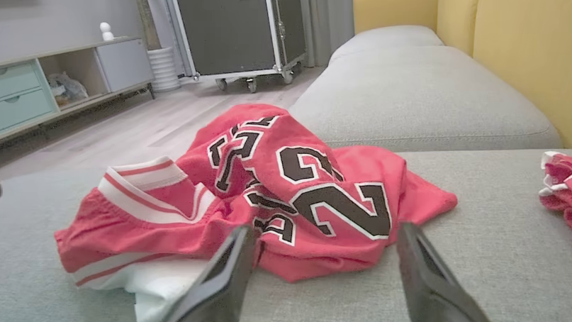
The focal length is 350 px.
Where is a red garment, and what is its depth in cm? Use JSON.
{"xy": [324, 197], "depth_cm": 23.9}
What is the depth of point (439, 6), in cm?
234.9
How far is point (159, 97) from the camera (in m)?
2.98
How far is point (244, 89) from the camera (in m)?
2.92
